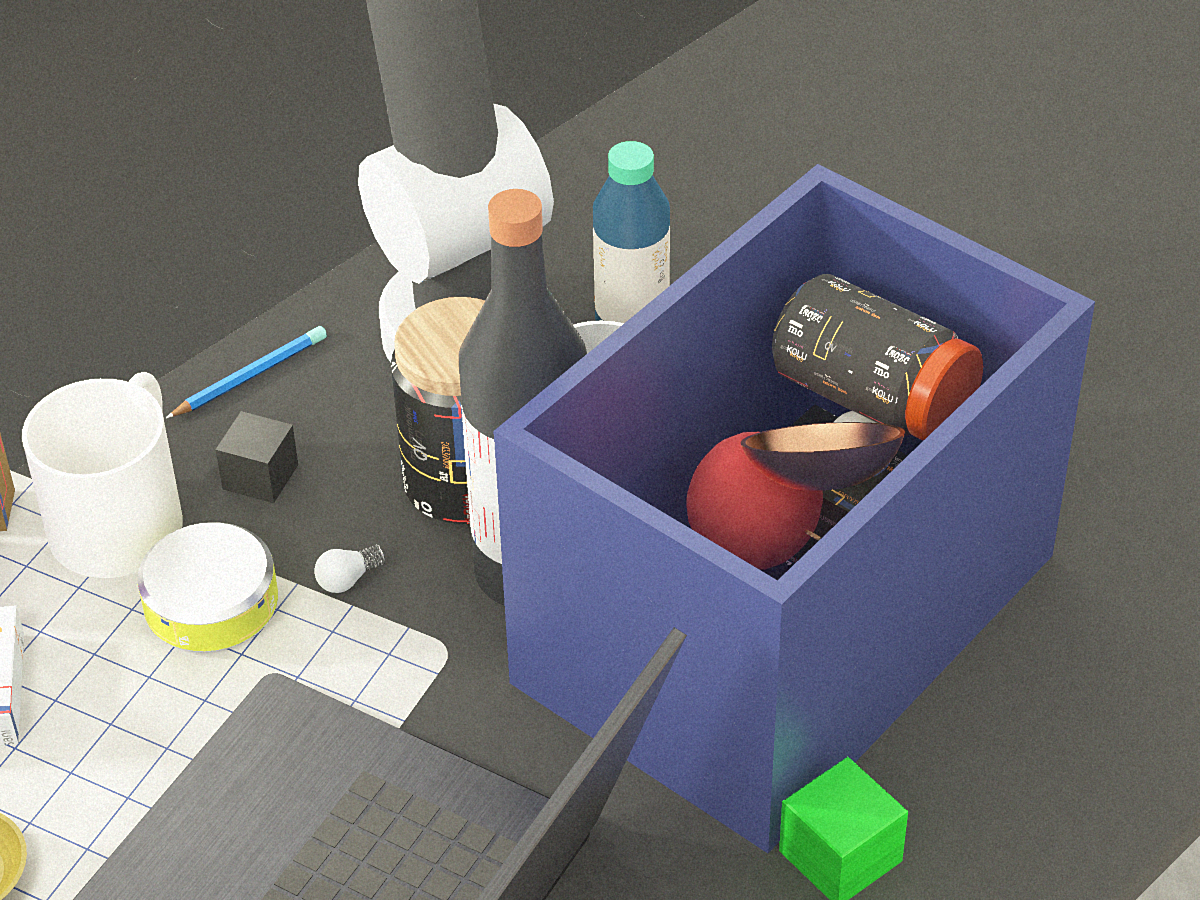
In camera coordinates, the mug at <107, 503> has a depth of 1.58 metres.
The cube at <842, 831> appears at a camera distance of 1.42 metres.
distance from the bulb at <345, 567> to the spot at <632, 294> is roughly 0.29 metres
In camera coordinates, the bulb at <345, 567> has a depth of 1.60 metres.
Between the spot at <632, 294> and the spot at <195, 838>, the one that lies farther from the camera is the spot at <632, 294>.
Comparing the can at <208, 587> and the spot at <66, 381>, the more distant object is the spot at <66, 381>.
The estimated depth of the spot at <823, 448> from the camera is 1.51 metres.
The distance between the lens and the spot at <76, 883> is 1.46 metres.
